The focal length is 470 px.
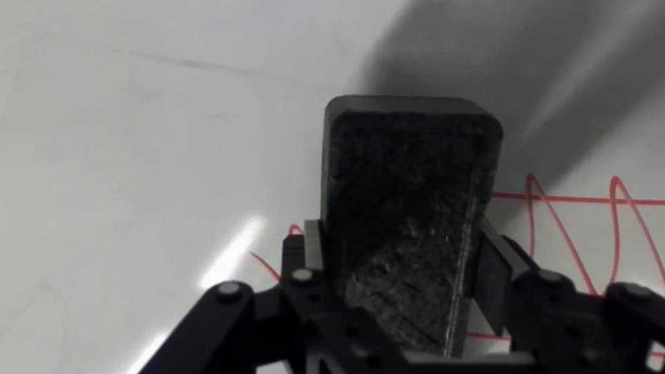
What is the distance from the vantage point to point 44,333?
20.1 centimetres

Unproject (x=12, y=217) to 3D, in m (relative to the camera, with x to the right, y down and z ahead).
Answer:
(-0.136, 0.013, 0.191)

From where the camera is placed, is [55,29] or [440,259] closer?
[440,259]

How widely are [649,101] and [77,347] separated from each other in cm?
24.9

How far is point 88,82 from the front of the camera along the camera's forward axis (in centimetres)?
17.9

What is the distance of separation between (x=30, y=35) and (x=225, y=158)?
0.090 m

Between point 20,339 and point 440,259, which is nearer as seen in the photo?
point 440,259

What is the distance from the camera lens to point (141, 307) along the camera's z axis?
0.197m

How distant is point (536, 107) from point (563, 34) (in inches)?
1.03

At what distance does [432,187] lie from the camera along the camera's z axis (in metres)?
0.144

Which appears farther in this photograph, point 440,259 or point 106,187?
point 106,187

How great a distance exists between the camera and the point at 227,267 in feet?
0.629

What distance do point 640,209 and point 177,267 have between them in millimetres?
181

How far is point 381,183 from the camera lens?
0.143 metres

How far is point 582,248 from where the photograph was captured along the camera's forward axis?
0.608ft

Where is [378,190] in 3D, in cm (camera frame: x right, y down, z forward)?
(1.4, 0.1, 14.4)

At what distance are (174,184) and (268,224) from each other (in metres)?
0.041

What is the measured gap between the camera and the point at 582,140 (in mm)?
178

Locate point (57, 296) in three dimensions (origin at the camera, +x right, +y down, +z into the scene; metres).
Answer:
(-0.120, 0.048, 0.197)

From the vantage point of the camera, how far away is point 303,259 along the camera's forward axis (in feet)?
0.454

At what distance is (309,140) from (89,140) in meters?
0.089
